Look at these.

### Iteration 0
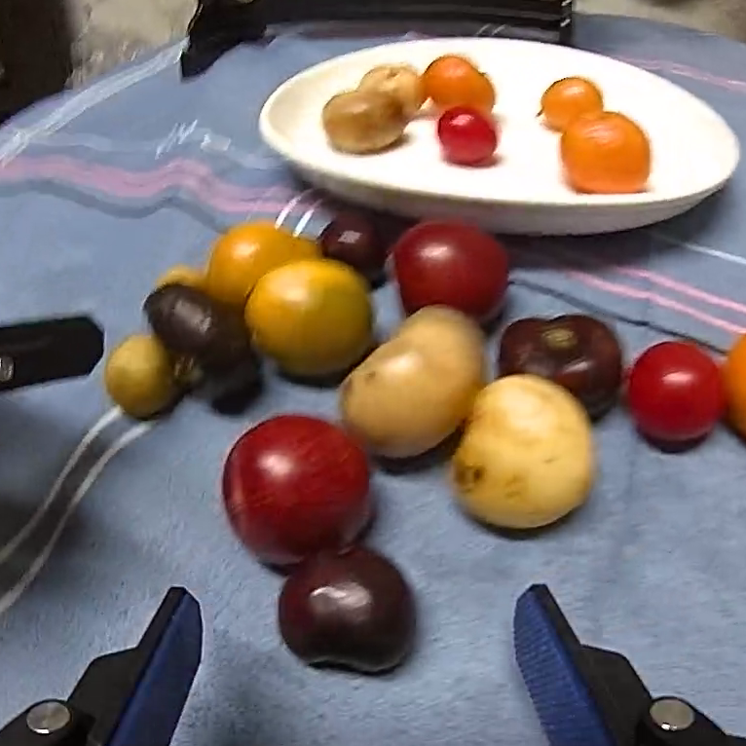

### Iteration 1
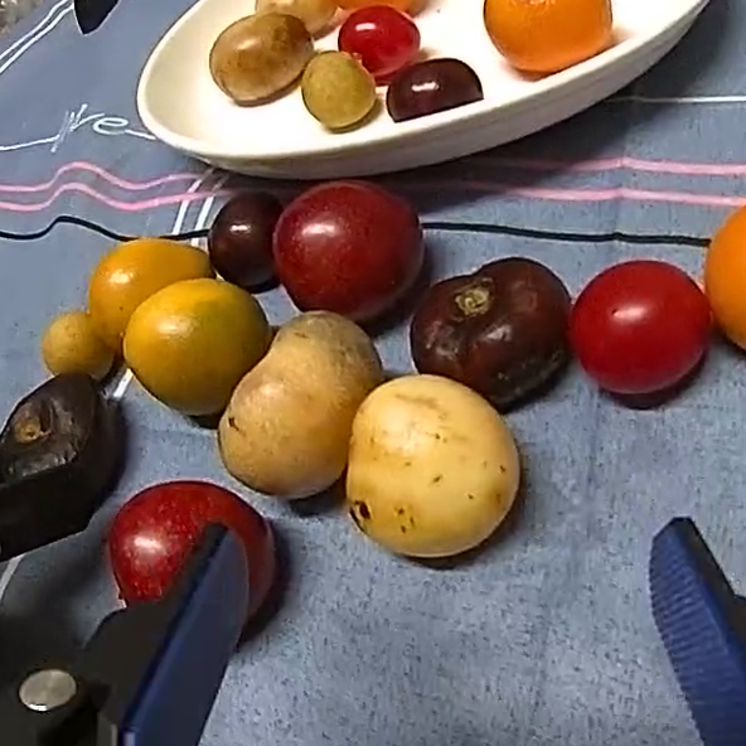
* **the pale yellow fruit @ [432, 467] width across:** 1.4 inches
